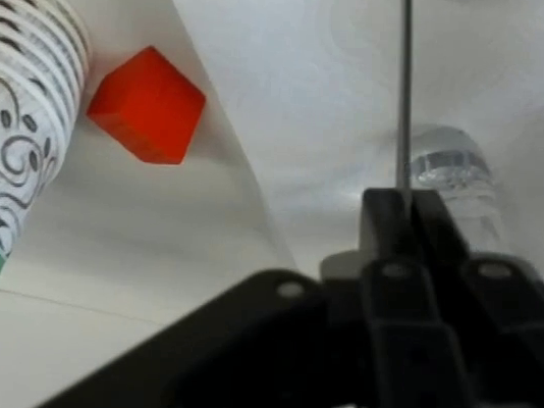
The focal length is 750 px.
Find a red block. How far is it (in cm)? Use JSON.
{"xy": [147, 106], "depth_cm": 33.8}
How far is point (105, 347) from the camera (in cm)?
50.7
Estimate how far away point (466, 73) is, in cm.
33.6
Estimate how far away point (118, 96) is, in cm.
33.6
